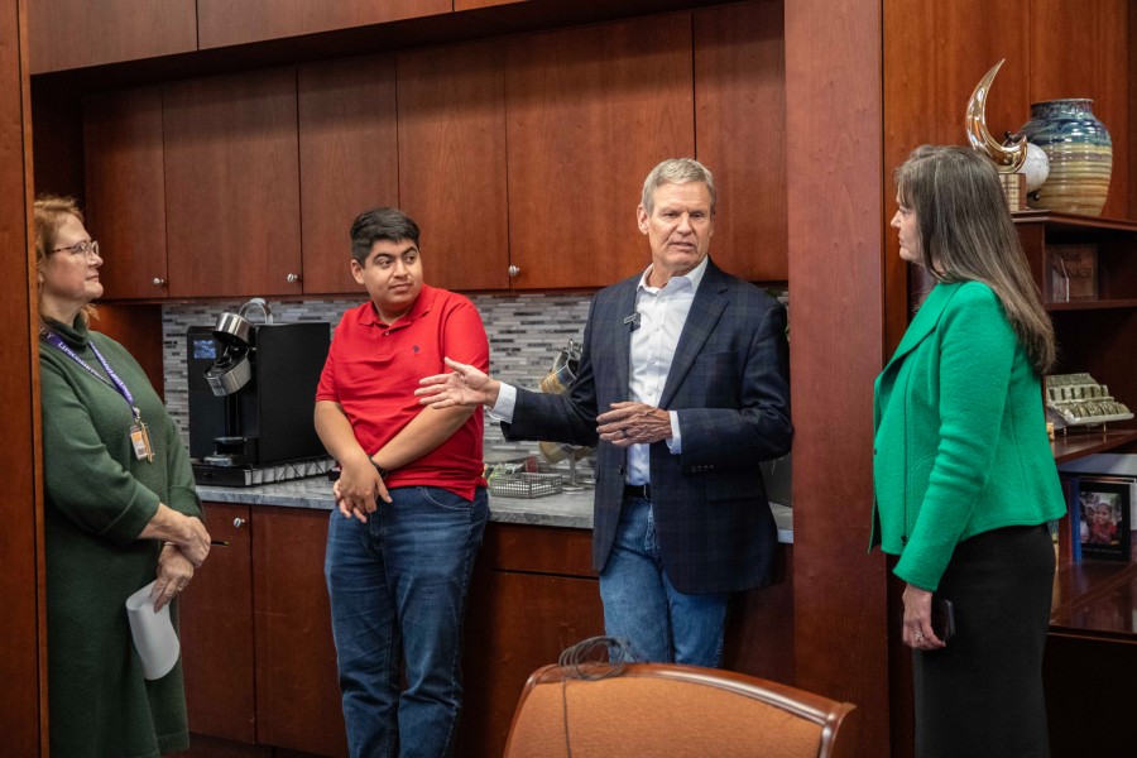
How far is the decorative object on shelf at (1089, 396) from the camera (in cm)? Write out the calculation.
Opposite edges: (1049, 415), (1130, 409)
Actual size ≈ 21.7 cm
Apparent size = √((1130 - 1049)² + (415 - 409)²) = 81 px
Focal length ≈ 1250 px
Distance = focal length × actual size / apparent size = 1250 × 21.7 / 81 = 334.9 cm
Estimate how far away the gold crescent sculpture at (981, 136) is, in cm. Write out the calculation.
Opposite edges: (986, 72), (1021, 210)
Actual size ≈ 31.9 cm
Apparent size = √((1021 - 986)² + (210 - 72)²) = 142 px
Distance = focal length × actual size / apparent size = 1250 × 31.9 / 142 = 280.8 cm
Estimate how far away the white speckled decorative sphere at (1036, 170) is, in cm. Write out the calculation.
Opposite edges: (1041, 148), (1028, 192)
Actual size ≈ 10.8 cm
Apparent size = √((1041 - 1028)² + (192 - 148)²) = 46 px
Distance = focal length × actual size / apparent size = 1250 × 10.8 / 46 = 293.5 cm
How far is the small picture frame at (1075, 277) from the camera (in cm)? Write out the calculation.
Opposite edges: (1072, 244), (1072, 302)
Actual size ≈ 15.6 cm
Apparent size = 302 - 244 = 58 px
Distance = focal length × actual size / apparent size = 1250 × 15.6 / 58 = 336.2 cm
